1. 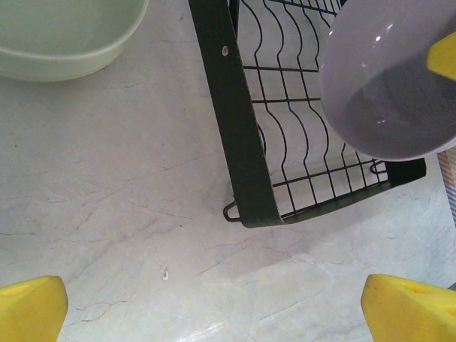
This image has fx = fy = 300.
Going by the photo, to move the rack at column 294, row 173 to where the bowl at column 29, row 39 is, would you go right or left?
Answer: left
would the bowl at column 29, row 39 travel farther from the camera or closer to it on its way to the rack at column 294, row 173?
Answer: farther
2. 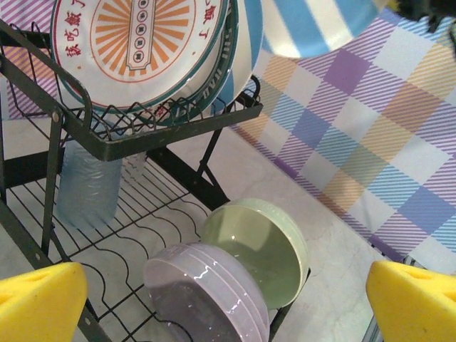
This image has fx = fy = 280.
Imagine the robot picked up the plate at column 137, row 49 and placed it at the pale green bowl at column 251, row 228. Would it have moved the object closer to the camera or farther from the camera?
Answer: farther
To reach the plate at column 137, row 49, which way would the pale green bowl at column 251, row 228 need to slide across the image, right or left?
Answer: left
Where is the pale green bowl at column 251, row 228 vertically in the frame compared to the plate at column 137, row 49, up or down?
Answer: down
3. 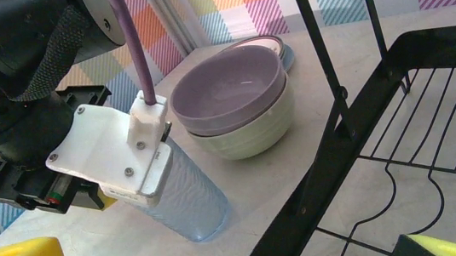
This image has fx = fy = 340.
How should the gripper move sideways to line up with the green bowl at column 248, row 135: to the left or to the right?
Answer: right
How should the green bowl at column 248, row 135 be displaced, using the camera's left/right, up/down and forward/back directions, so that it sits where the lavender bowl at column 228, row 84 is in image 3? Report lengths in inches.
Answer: 0.9 left, 2.9 up, 4.0 forward
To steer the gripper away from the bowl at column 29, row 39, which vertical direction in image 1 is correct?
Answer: down
